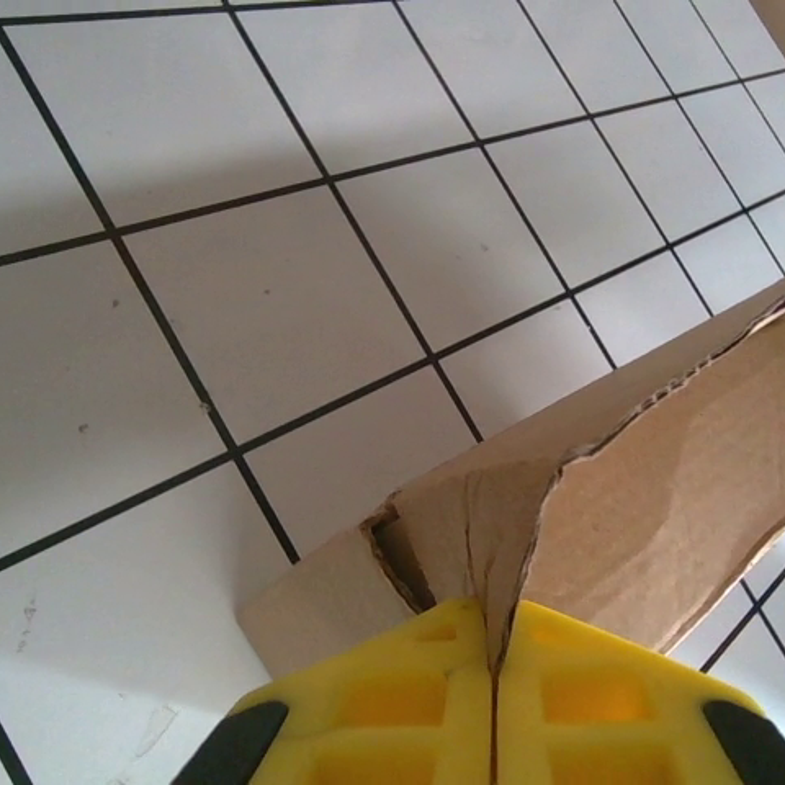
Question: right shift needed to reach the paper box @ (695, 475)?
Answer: Yes.

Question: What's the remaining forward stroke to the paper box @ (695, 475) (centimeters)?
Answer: 5.4

